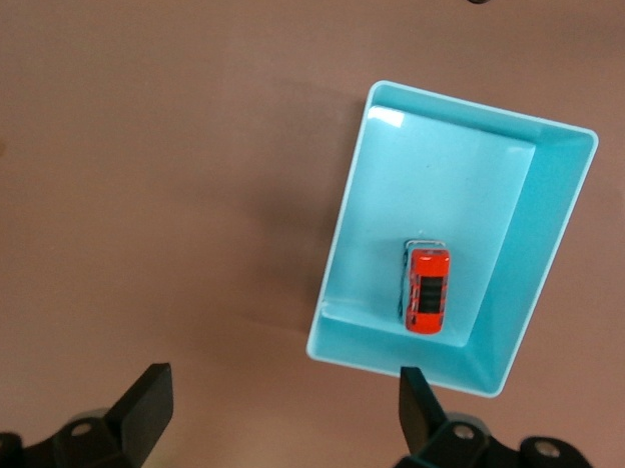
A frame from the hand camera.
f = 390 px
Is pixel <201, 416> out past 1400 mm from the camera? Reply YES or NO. NO
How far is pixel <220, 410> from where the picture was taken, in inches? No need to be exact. 23 in
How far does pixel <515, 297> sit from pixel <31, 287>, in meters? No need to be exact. 0.66 m
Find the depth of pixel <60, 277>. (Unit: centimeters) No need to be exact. 56 cm
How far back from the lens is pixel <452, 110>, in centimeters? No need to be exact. 43 cm
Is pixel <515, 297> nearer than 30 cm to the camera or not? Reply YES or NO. NO
